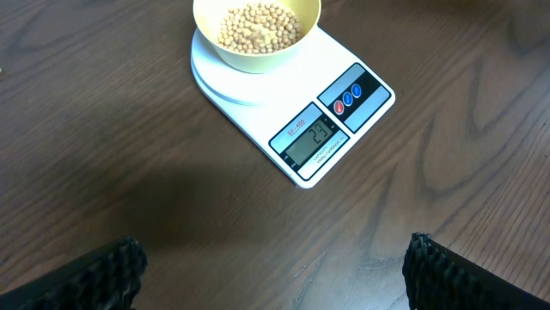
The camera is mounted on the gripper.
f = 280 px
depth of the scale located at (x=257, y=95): 28.6 centimeters
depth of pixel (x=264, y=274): 25.6 centimeters
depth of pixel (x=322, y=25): 35.7 centimeters
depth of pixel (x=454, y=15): 36.7 centimeters
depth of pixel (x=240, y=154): 29.5 centimeters
